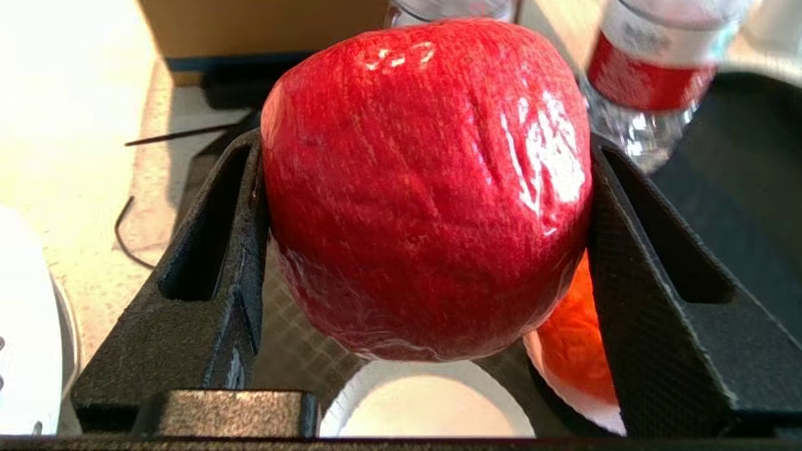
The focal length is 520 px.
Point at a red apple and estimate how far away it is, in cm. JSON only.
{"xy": [427, 185], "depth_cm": 8.3}
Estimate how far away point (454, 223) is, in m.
0.08
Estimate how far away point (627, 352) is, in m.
0.08
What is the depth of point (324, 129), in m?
0.09
